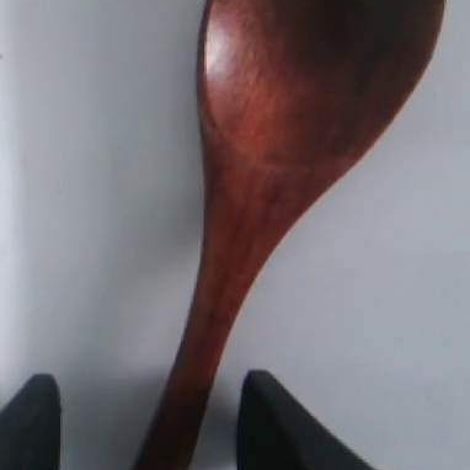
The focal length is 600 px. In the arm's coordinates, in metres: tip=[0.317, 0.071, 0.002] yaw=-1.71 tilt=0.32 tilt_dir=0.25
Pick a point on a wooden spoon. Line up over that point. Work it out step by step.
Wooden spoon: at (304, 102)
Spot straight below the gripper: (155, 419)
Offset right in the picture: about 0.027 m
Offset up in the picture: about 0.064 m
Picture right, in the arm's axes = (cos(yaw), sin(yaw)) = (cos(-1.71), sin(-1.71)) = (-0.139, -0.990)
Picture up, in the arm's axes = (-sin(yaw), cos(yaw)) = (0.990, -0.139)
Move = offset right * picture right + offset up * picture up = 0.027 * (-0.139, -0.990) + 0.064 * (0.990, -0.139) = (0.060, -0.036) m
New position = tip + move = (0.317, 0.071) + (0.060, -0.036) = (0.377, 0.035) m
Distance to move = sqrt(0.060^2 + (-0.036)^2) = 0.070 m
Lined up already (within 0.02 m)? 0.070 >= 0.02, so no
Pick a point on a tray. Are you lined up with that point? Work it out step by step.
Tray: at (59, 177)
Spot straight below the gripper: (155, 419)
Offset right in the picture: about -0.023 m
Offset up in the picture: about 0.049 m
Picture right, in the arm's axes = (cos(yaw), sin(yaw)) = (cos(-1.71), sin(-1.71)) = (-0.139, -0.990)
Picture up, in the arm's axes = (-sin(yaw), cos(yaw)) = (0.990, -0.139)
Move = offset right * picture right + offset up * picture up = -0.023 * (-0.139, -0.990) + 0.049 * (0.990, -0.139) = (0.052, 0.016) m
New position = tip + move = (0.317, 0.071) + (0.052, 0.016) = (0.369, 0.087) m
Distance to move = sqrt(0.052^2 + 0.016^2) = 0.054 m
Lined up (within 0.02 m)? 0.054 >= 0.02, so no
